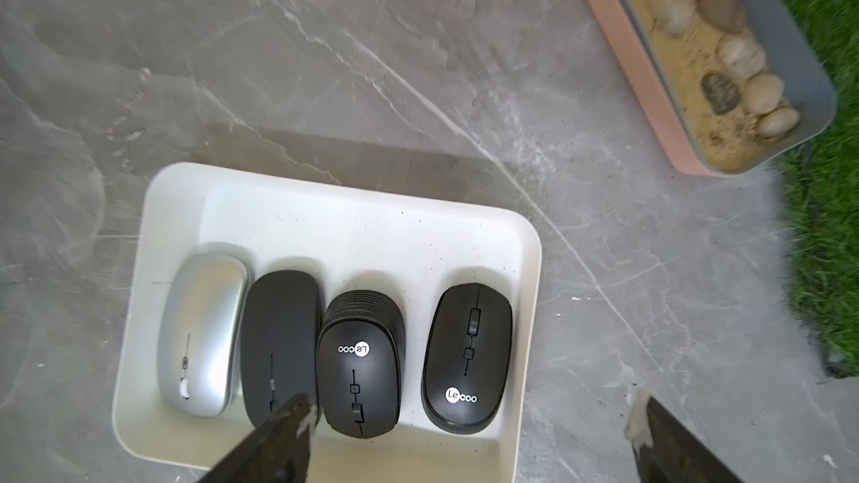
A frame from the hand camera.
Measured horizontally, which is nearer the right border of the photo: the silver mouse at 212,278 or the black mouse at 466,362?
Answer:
The black mouse
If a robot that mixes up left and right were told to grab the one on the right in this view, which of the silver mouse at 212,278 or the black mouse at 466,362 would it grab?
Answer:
The silver mouse
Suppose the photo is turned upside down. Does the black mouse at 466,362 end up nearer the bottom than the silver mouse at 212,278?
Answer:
No
